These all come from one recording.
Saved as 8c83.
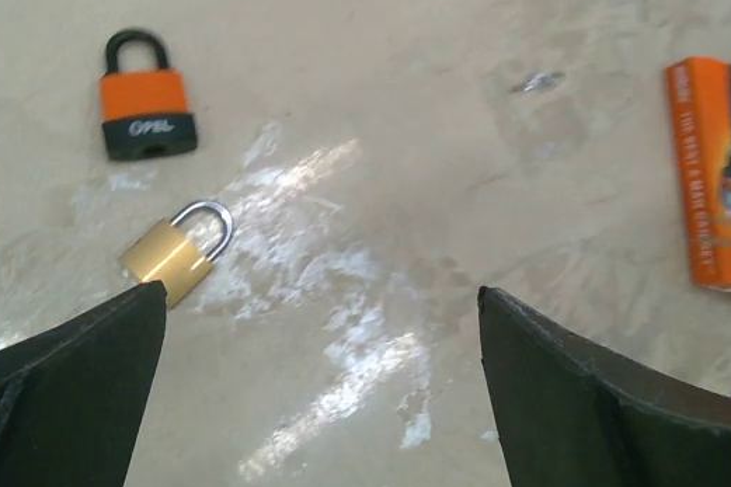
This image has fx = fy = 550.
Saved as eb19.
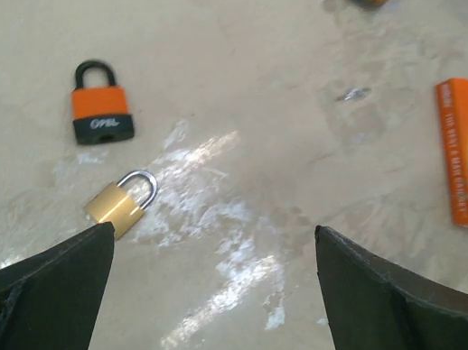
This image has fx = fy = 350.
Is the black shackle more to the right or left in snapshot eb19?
left
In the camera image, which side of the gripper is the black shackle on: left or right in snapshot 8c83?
left
